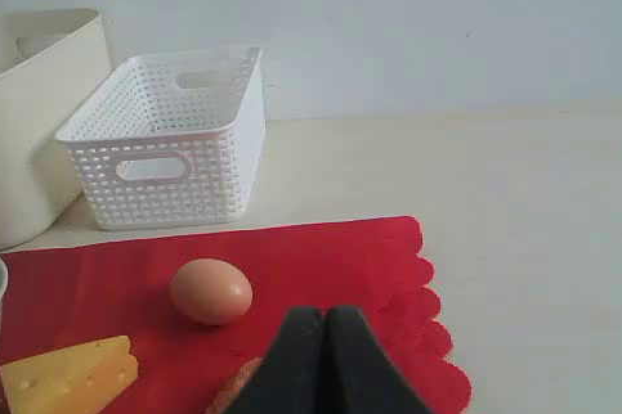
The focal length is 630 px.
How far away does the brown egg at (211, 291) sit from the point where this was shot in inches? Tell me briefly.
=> Measured from the camera, the brown egg at (211, 291) is 15.7 inches away.
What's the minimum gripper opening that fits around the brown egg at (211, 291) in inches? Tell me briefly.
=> Side to side, the width of the brown egg at (211, 291) is about 2.1 inches.
